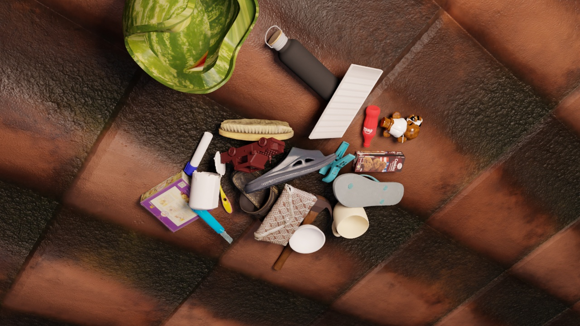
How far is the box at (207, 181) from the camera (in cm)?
111.4
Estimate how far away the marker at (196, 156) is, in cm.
110.5
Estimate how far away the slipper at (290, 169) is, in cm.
112.2
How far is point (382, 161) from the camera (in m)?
1.182
